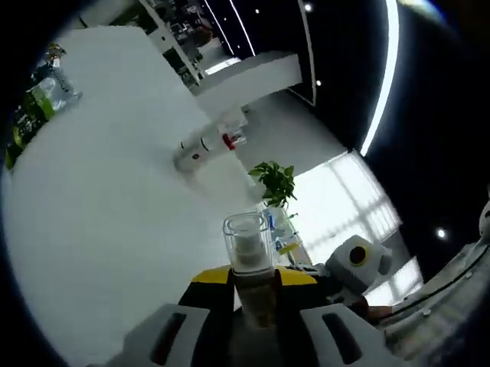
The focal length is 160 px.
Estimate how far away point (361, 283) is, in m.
0.139
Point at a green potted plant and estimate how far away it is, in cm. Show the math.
Location: (276, 177)
Edges: (267, 163), (286, 199)
Apparent size = sqrt((286 - 267)**2 + (199 - 163)**2) = 41 px
True size ~ 31.5 cm
Depth = focal length * true size / apparent size = 160 * 31.5 / 41 = 122.9 cm
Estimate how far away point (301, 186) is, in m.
2.606
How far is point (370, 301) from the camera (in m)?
1.618
